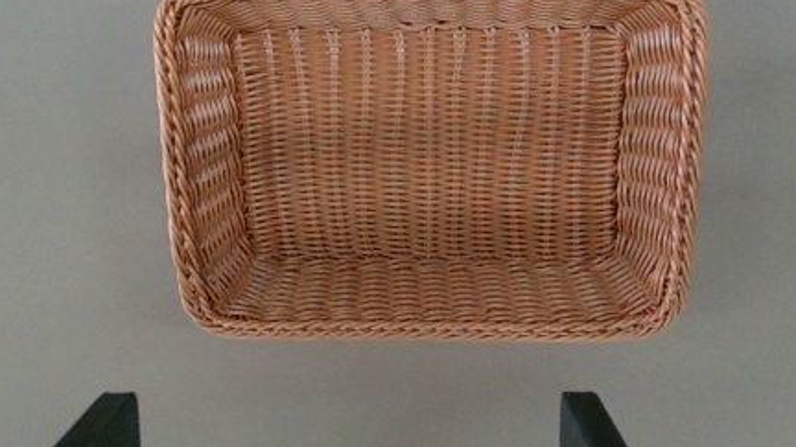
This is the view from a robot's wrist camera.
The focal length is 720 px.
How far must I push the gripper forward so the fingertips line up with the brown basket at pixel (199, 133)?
The brown basket at pixel (199, 133): 31.2 centimeters.
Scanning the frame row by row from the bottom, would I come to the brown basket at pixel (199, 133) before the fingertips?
Nope.
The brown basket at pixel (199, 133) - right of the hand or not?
nope
